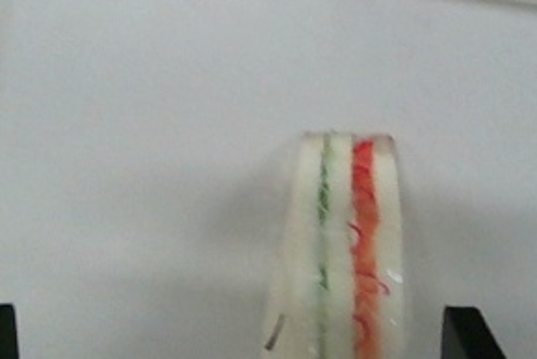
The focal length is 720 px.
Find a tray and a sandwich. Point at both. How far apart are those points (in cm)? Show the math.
Tray: at (117, 97), depth ≈ 37.0 cm
Sandwich: at (333, 292), depth ≈ 32.8 cm
Difference in the image plane ≈ 14.0 cm
Depth difference = 37.0 - 32.8 = 4.2 cm
Total distance = √(difference in the image plane² + depth difference²) = √(14.0² + 4.2²) = 14.6 cm
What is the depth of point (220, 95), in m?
0.371
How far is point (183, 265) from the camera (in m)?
0.377
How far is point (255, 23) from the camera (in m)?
0.370
